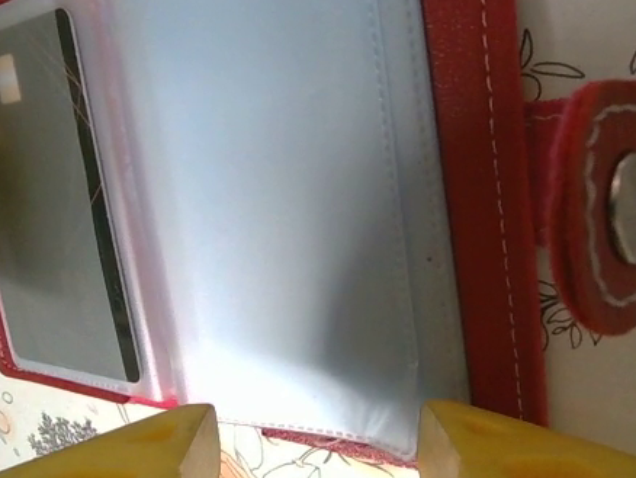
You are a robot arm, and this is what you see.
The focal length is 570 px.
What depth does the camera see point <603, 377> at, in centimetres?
8.7 cm

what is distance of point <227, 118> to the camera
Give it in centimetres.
10.4 cm

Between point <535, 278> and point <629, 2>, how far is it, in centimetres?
4.0 cm

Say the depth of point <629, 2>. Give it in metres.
0.072 m

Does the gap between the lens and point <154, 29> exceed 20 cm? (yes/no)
no

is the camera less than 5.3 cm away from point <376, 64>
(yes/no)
no

